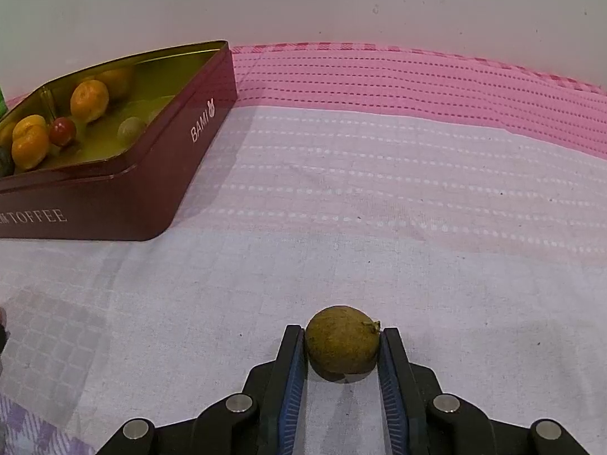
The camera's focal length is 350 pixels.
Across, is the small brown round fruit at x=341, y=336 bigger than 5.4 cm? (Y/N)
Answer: N
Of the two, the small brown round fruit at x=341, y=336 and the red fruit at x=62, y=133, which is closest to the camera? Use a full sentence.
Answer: Of the two, the small brown round fruit at x=341, y=336 and the red fruit at x=62, y=133, the one nearest the camera is the small brown round fruit.
